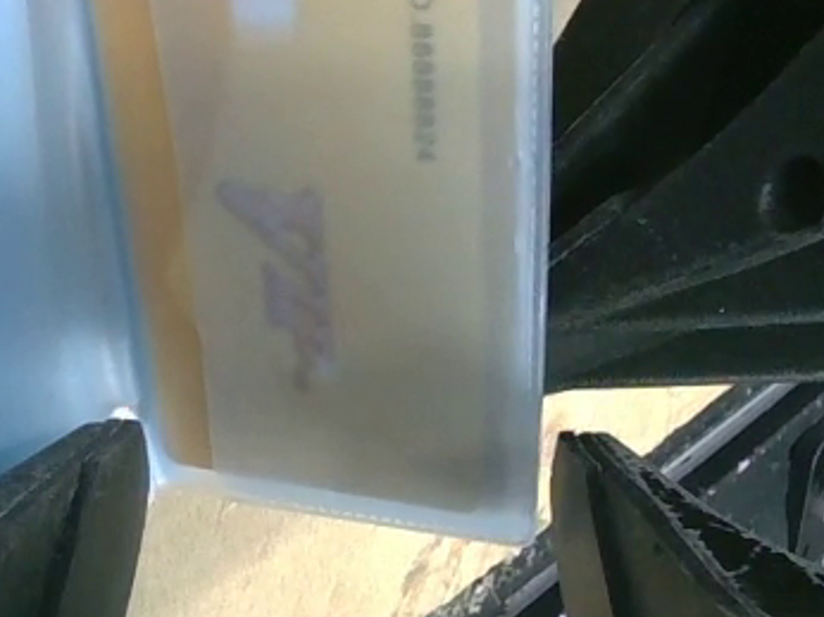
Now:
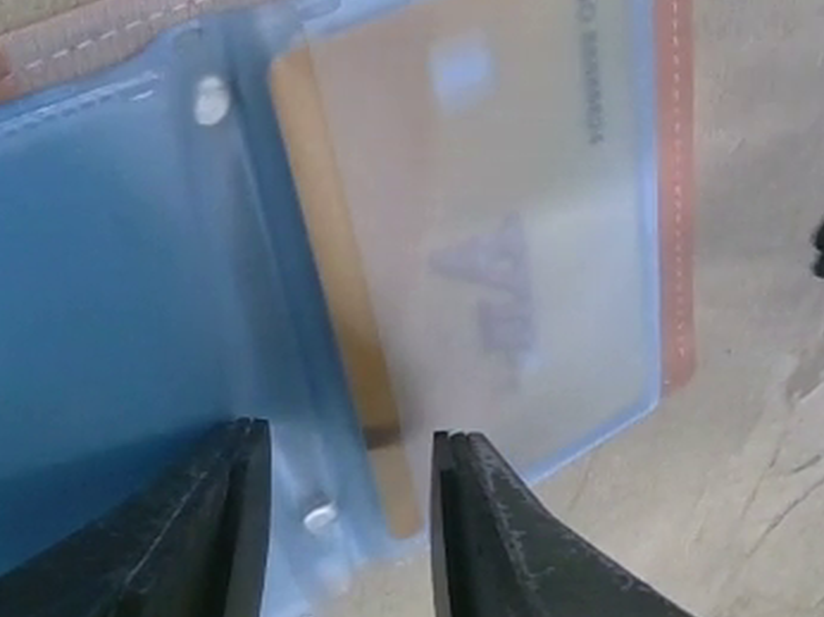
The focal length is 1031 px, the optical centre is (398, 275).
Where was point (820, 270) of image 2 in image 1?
moved
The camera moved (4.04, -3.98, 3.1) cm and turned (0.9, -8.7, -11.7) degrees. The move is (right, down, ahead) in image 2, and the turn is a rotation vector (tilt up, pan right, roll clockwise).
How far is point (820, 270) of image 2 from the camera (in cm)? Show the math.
Match in image 1: it moved, so can't triangulate
Estimated depth ≈ 15.0 cm
